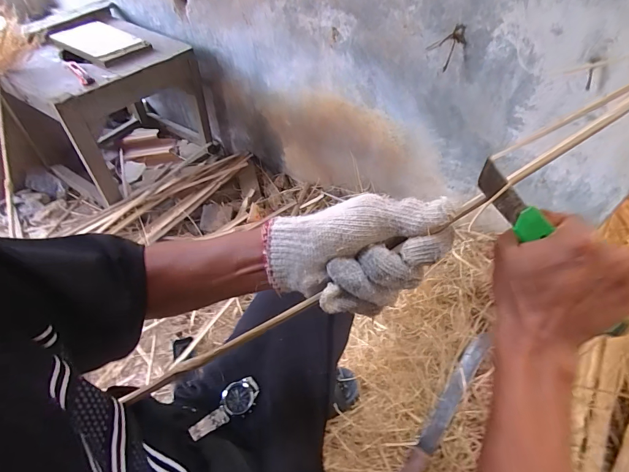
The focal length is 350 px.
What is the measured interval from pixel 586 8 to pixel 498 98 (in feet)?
0.638

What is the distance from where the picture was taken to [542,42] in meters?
0.636

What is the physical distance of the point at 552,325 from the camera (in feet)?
0.785

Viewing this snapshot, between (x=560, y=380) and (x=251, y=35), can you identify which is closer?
(x=560, y=380)

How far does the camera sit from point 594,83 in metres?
0.634

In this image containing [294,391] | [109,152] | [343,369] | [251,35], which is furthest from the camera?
[109,152]

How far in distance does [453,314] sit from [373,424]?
317 mm

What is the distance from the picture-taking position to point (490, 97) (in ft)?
2.458

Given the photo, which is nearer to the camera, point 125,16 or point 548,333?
point 548,333

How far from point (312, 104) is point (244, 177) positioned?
0.392 meters

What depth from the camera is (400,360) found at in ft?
2.558

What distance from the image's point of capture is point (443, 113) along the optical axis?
0.833 m

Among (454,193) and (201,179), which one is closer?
(454,193)

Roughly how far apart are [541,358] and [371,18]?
0.793 meters

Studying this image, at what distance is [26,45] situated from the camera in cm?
100.7

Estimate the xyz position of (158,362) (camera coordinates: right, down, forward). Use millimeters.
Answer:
(-379, 308, 842)

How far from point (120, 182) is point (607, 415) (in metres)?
1.626

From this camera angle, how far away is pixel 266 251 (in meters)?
0.279

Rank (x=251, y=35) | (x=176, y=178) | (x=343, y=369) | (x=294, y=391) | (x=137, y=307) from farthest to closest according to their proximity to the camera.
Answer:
(x=176, y=178), (x=251, y=35), (x=343, y=369), (x=294, y=391), (x=137, y=307)

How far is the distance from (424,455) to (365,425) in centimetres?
12.2

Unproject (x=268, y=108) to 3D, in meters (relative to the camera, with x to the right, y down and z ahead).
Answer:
(-0.158, -0.433, 1.180)

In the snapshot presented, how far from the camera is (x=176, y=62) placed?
107.5 cm

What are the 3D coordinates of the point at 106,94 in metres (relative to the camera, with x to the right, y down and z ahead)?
(-0.568, -0.387, 0.948)
